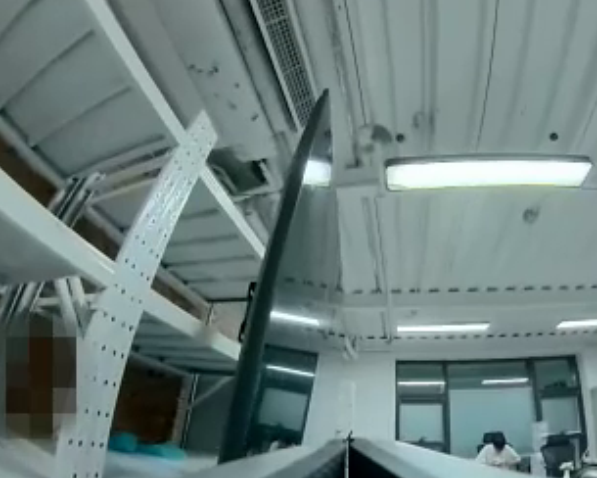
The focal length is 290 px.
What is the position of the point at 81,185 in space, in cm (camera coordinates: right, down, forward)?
(-82.5, -22.8, 103.0)

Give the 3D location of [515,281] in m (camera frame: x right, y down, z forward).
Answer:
(2.510, 0.413, 2.851)

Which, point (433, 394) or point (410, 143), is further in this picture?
point (433, 394)

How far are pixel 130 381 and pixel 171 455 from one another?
0.477 m

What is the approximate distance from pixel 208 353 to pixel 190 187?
54.3 cm

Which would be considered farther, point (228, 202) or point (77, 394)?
point (228, 202)

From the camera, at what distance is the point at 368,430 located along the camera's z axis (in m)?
4.006

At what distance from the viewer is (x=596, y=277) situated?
2.467 metres

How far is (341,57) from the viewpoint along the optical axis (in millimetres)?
1498

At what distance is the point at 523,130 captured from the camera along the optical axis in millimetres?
1533

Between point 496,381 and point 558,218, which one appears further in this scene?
point 496,381

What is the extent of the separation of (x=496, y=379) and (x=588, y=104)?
14.653 feet

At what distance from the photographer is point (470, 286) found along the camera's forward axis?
3.129 meters

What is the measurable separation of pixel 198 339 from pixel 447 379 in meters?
4.883

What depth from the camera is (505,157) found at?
1.335 m

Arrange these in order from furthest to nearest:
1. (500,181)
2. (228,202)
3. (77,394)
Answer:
1. (500,181)
2. (228,202)
3. (77,394)

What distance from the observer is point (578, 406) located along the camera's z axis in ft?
10.010

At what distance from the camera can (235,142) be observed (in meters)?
1.634

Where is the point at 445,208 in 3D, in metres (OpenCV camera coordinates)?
(1.188, -0.280, 2.250)

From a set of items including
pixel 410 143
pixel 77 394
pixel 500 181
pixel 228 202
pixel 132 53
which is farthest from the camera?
pixel 410 143

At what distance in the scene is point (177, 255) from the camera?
4.344ft

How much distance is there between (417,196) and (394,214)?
273mm

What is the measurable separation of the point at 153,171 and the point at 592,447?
6240 mm
